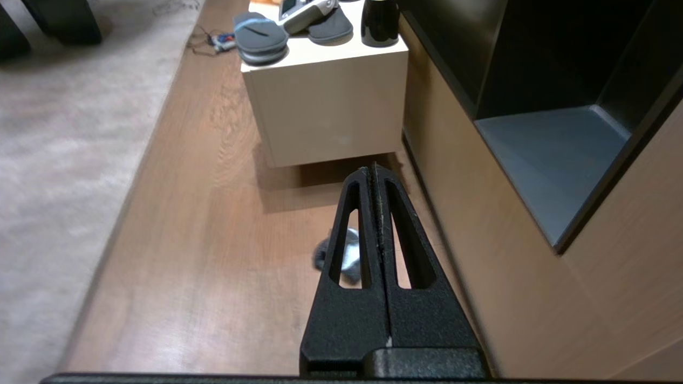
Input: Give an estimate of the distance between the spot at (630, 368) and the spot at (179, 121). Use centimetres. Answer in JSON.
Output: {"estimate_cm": 140.1}
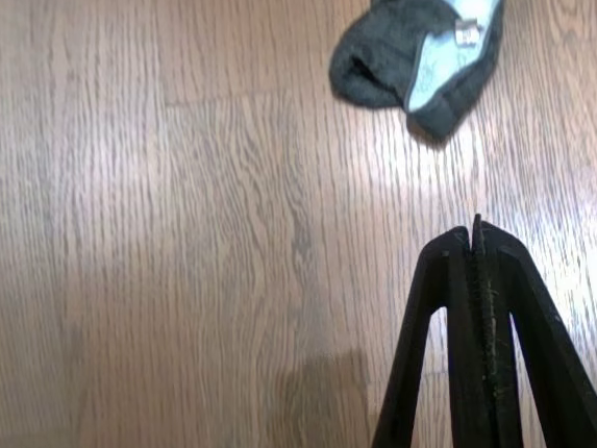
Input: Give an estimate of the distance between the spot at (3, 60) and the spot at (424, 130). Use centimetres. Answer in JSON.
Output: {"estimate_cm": 41.9}
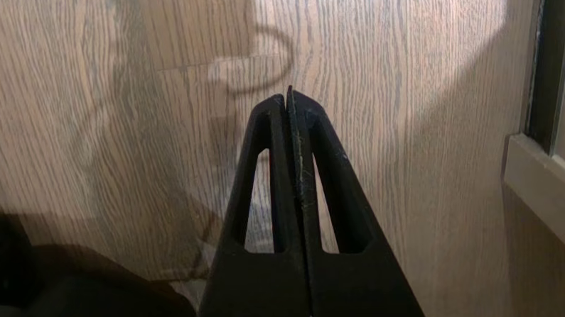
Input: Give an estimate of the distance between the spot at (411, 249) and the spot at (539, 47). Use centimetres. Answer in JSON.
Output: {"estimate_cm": 26.9}
